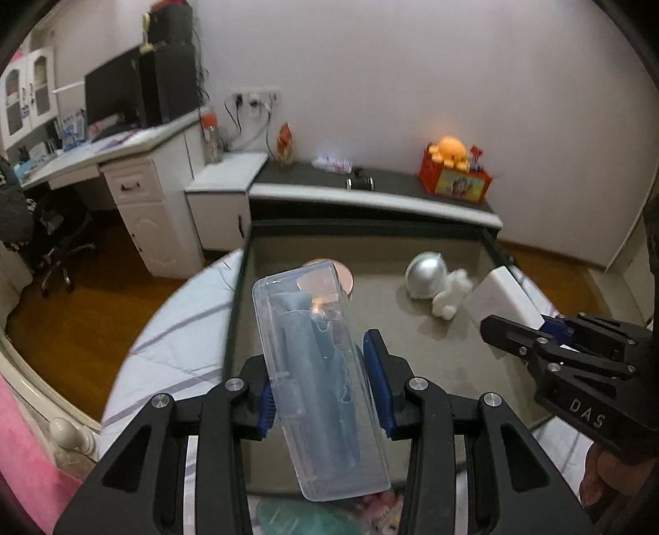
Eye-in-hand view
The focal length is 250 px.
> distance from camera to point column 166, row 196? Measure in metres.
0.826 m
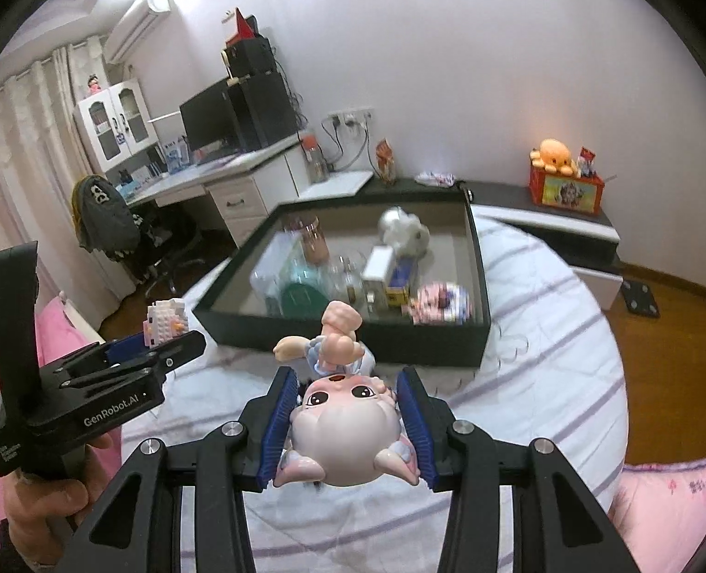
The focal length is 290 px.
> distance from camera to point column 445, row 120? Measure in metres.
1.102 m
